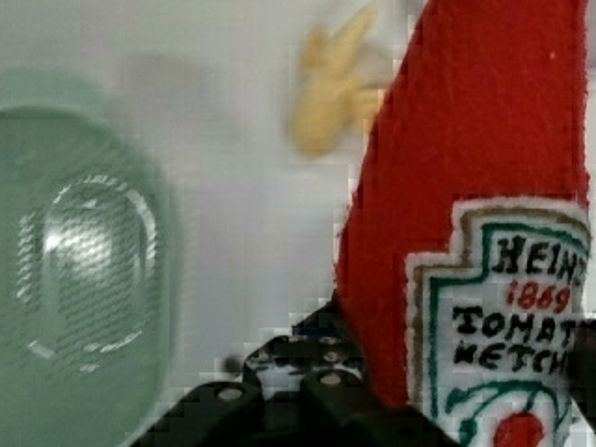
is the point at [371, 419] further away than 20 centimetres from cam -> no
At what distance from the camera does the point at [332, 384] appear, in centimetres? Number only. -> 10.7
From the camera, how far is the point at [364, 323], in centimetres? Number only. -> 17.3
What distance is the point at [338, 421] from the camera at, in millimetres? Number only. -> 92
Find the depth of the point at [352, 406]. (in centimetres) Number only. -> 9.9
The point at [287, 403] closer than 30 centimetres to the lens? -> yes
